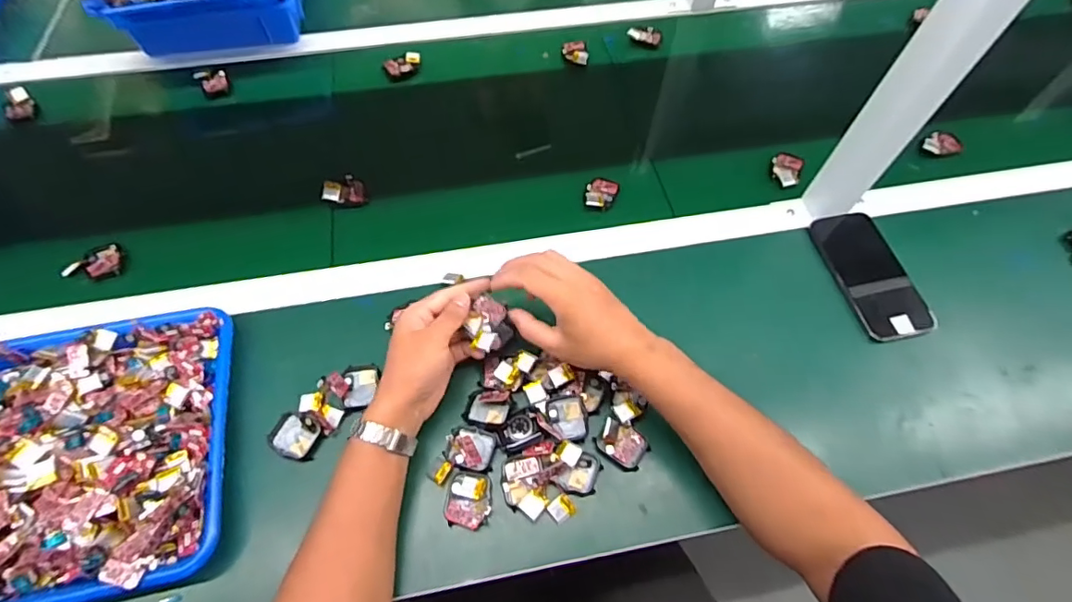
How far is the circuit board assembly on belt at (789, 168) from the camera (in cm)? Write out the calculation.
Endpoints: (785, 152), (785, 188)
Physical size ≈ 4.6 cm
Size in the image = 188 - 152 = 36 px
Focal length ≈ 510 px
Distance = focal length · physical size / size in the image = 510 · 4.6 / 36 = 65.2 cm
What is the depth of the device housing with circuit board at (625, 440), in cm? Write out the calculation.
Endpoints: (599, 432), (642, 457)
Physical size ≈ 4.7 cm
Size in the image = √((642 - 599)² + (457 - 432)²) = 50 px
Distance = focal length · physical size / size in the image = 510 · 4.7 / 50 = 47.9 cm
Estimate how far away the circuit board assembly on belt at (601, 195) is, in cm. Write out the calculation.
Endpoints: (584, 192), (619, 192)
Physical size ≈ 4.4 cm
Size in the image = 619 - 584 = 35 px
Distance = focal length · physical size / size in the image = 510 · 4.4 / 35 = 64.1 cm
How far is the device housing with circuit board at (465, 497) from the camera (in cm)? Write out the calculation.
Endpoints: (468, 472), (468, 529)
Physical size ≈ 5.2 cm
Size in the image = 529 - 472 = 57 px
Distance = focal length · physical size / size in the image = 510 · 5.2 / 57 = 46.5 cm
